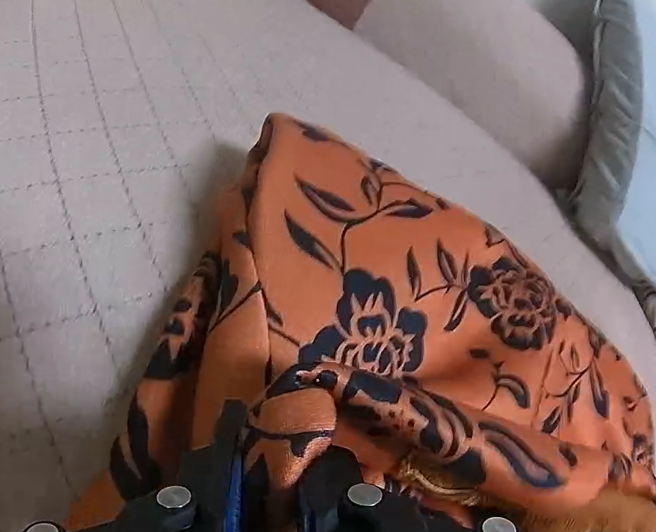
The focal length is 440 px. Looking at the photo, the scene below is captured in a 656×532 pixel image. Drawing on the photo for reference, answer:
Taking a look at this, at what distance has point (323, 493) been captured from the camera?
0.078m

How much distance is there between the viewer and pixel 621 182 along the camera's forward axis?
1.831ft

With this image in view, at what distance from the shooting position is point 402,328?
169 millimetres

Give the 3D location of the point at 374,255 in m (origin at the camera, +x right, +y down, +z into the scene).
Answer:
(0.019, -0.004, 0.178)

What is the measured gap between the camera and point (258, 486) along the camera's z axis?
0.277 feet

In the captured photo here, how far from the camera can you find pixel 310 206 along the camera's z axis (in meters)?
0.174

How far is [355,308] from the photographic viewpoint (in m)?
0.161

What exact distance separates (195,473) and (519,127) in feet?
2.267

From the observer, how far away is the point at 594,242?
613 millimetres

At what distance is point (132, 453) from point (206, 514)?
2.08 inches

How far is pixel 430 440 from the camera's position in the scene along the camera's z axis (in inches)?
4.61

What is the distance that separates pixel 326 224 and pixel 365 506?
4.68 inches

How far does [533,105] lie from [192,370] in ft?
2.147

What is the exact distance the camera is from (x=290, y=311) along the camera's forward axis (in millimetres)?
144

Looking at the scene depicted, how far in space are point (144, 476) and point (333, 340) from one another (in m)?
0.076

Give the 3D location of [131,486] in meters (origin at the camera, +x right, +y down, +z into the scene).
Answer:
(-0.053, 0.061, 0.101)

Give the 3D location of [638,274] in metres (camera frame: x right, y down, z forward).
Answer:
(0.533, 0.001, 0.604)

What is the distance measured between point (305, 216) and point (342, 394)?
80 mm
